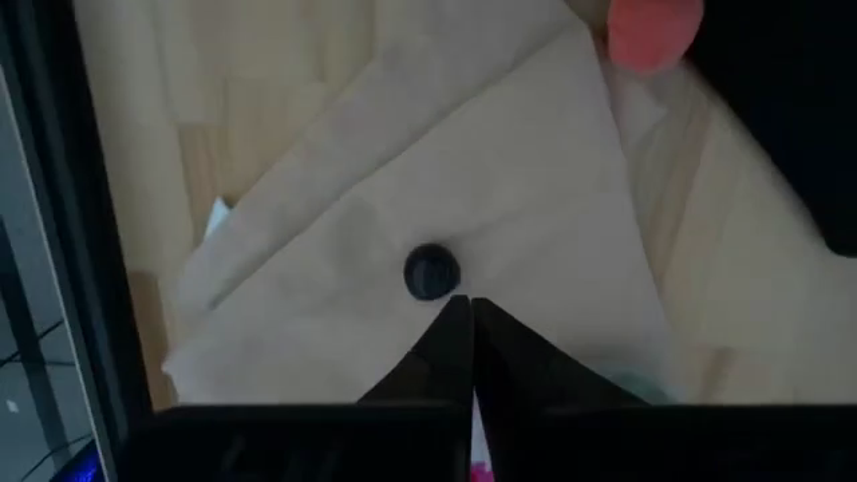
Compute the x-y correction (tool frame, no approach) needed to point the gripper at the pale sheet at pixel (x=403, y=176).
Left 1 inch; up 1 inch

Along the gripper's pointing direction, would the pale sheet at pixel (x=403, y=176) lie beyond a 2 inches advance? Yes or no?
Yes

